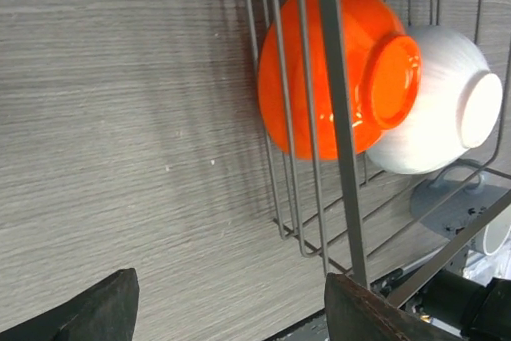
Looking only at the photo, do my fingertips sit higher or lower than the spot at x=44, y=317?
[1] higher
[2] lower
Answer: [1] higher
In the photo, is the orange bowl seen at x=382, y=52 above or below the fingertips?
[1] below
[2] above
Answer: [2] above
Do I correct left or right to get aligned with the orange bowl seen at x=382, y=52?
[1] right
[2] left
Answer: [1] right
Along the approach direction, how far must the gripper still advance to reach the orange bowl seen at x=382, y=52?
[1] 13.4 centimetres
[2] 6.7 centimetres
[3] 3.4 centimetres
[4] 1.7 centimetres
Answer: [1] 13.4 centimetres
